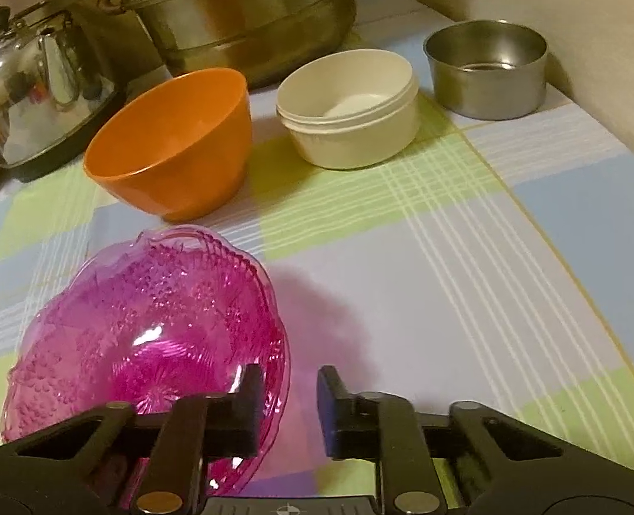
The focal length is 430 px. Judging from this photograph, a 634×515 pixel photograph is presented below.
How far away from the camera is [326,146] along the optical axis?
326 millimetres

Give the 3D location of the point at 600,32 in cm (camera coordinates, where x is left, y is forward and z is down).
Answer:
(-23.1, 26.3, -17.9)

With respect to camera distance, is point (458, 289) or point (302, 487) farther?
point (458, 289)

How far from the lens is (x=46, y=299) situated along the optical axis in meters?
0.353

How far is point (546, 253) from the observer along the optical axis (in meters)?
0.244

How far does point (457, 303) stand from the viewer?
0.791ft

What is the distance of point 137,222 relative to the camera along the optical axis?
1.249 feet

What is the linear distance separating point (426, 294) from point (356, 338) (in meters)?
0.049

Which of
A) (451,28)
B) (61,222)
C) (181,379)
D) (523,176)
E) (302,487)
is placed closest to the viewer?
(302,487)

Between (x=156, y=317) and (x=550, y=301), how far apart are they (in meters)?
0.242

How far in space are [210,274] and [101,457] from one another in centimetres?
18.3

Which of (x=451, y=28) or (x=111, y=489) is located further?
(x=451, y=28)

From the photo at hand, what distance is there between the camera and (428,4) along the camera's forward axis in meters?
0.553

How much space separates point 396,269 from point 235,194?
0.161m

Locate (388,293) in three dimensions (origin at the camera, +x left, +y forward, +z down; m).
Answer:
(-0.043, 0.260, 0.021)

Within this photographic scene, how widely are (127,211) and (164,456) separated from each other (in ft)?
1.240

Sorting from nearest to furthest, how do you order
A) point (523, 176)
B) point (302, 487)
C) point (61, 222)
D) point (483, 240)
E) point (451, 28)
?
point (302, 487), point (483, 240), point (523, 176), point (451, 28), point (61, 222)

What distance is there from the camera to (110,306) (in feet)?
0.887

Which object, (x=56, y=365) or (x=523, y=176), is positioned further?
(x=523, y=176)

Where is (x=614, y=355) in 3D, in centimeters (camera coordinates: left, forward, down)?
(-16.0, 19.1, 5.0)

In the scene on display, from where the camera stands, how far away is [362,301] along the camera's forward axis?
26.0 centimetres

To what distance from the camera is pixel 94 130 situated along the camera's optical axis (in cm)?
52.9

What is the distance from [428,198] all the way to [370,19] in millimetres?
371
